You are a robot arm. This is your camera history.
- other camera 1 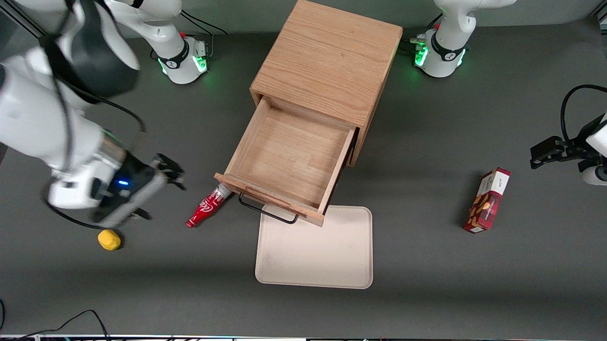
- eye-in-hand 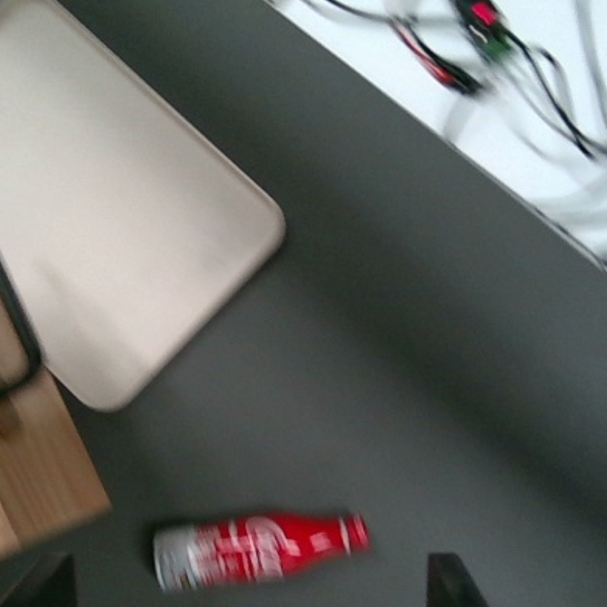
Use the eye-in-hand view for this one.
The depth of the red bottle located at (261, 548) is 0.531m.
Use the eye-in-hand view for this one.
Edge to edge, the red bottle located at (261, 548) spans 0.060m.
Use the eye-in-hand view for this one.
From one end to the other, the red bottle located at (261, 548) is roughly 0.195m.
